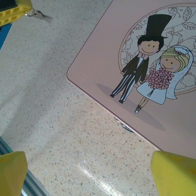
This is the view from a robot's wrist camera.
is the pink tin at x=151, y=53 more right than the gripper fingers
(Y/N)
Y

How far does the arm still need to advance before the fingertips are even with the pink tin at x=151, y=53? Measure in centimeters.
13.4 cm

